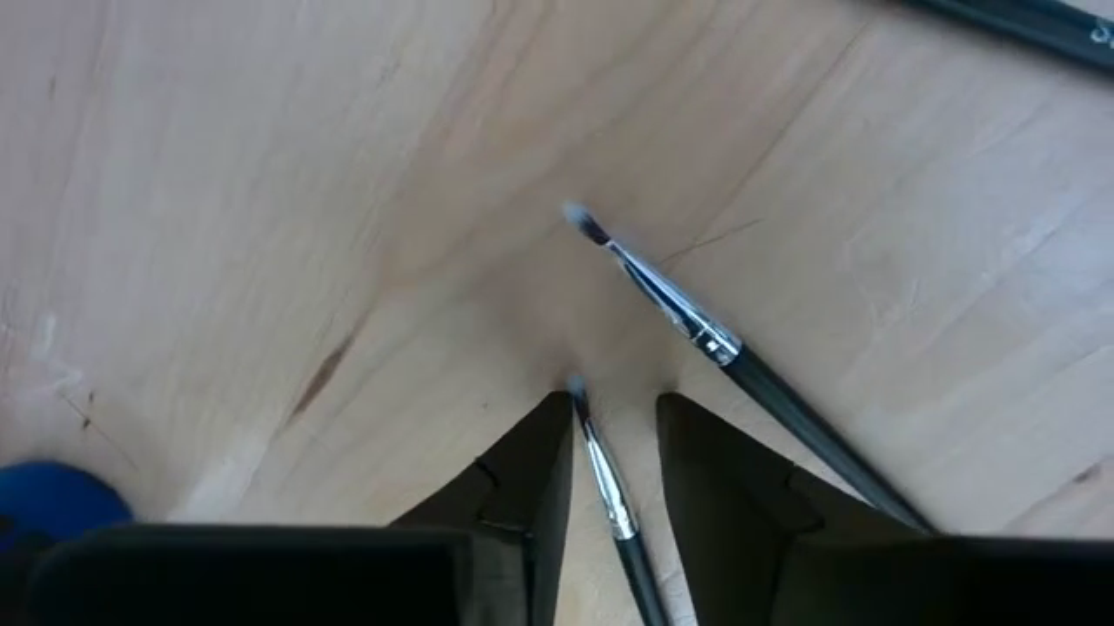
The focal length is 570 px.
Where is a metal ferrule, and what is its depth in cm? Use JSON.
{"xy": [709, 336], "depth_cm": 9.7}
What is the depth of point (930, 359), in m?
0.099
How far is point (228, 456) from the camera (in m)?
0.114
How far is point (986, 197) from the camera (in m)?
0.086
